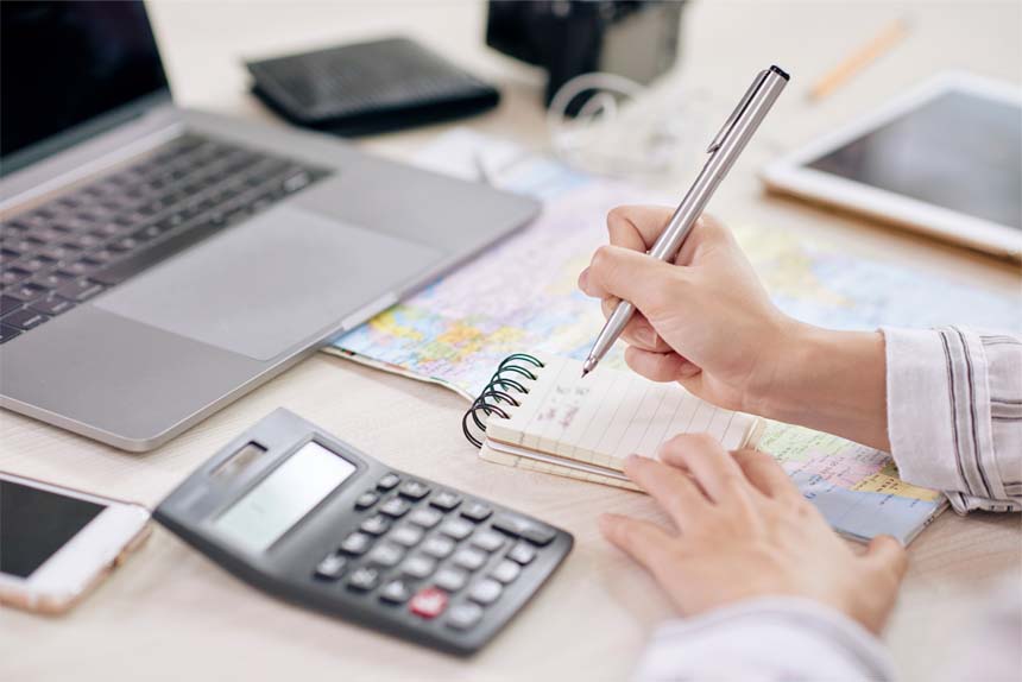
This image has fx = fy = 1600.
Question: Is the spot at pixel column 440, row 144 further back in the scene than the pen at column 699, row 190?
A. Yes
B. No
Answer: A

Question: In this picture, how far from the camera is the calculator at column 364, row 537?
A. 95.2cm
B. 53.7cm
Answer: B

Question: What's the depth of the spiral notebook at column 588, row 418 in this frame?
A. 107.5cm
B. 59.0cm
C. 356.9cm
D. 195.9cm
Answer: B

Question: Give me the direct distance from the calculator at column 364, row 537 to the pen at column 699, row 190.
A. 43.3cm
B. 28.4cm
C. 18.5cm
D. 12.1cm
Answer: C

Question: Which one is closer to the lens, the spot at pixel column 52, row 284 or the black case at column 368, row 88, in this image?
A. the spot at pixel column 52, row 284
B. the black case at column 368, row 88
Answer: A

Question: How much extra distance from the camera does the spot at pixel column 94, row 82 have compared with the spot at pixel column 977, row 459?
A. 18.8cm
B. 12.4cm
Answer: A

